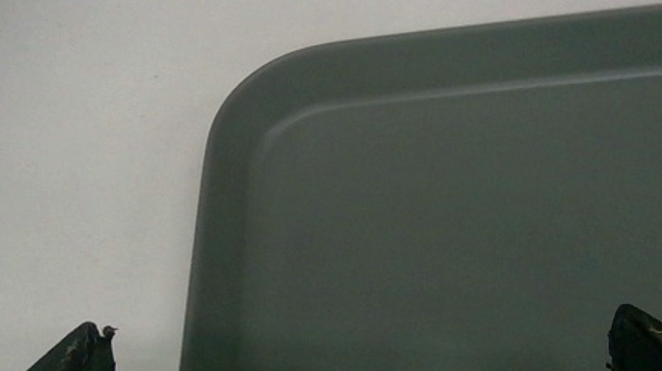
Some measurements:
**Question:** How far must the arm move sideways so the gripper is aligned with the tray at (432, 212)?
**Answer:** right by 2.8 centimeters

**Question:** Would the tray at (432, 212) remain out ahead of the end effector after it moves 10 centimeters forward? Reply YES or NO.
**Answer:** NO

